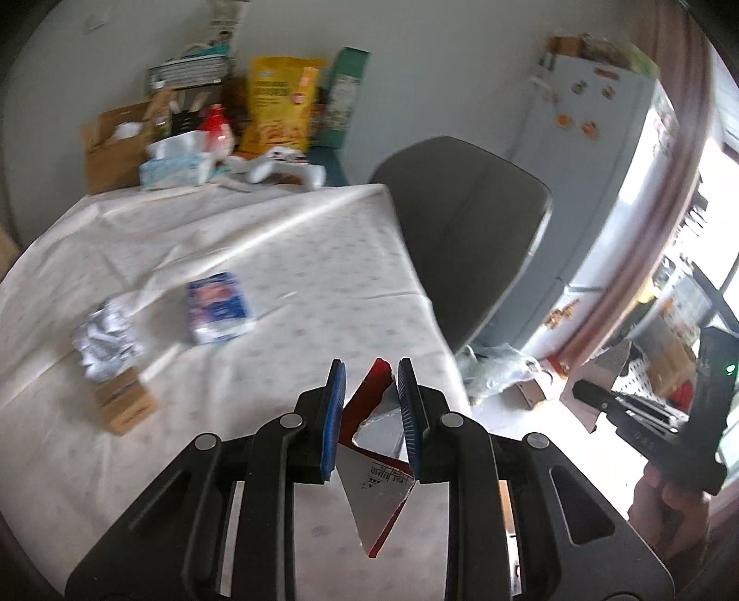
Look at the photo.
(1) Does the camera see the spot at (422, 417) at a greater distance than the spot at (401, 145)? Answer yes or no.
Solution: no
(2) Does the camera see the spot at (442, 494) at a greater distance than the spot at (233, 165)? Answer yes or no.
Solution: no
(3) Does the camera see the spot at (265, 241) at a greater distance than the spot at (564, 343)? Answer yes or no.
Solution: no
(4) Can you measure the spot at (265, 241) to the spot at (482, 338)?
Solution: approx. 103.4 centimetres
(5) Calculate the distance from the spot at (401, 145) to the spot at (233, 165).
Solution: approx. 64.9 centimetres
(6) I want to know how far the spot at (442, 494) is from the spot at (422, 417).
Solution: approx. 14.5 centimetres
